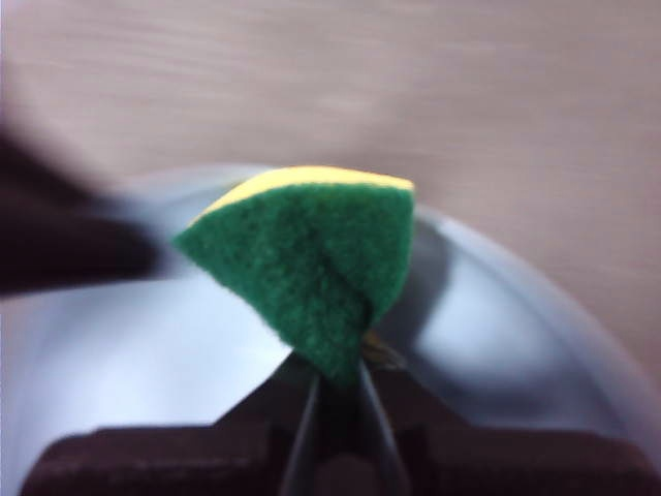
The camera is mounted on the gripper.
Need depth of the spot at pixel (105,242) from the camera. Its depth is about 14.4 cm.
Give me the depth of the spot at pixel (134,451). The depth is 5.4 cm.
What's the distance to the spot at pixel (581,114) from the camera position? The spot at pixel (581,114) sits about 37.3 cm away.
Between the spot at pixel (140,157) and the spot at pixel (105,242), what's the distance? approx 29.2 cm
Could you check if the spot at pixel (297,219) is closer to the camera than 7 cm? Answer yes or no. no
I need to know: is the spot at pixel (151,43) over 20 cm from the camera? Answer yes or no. yes
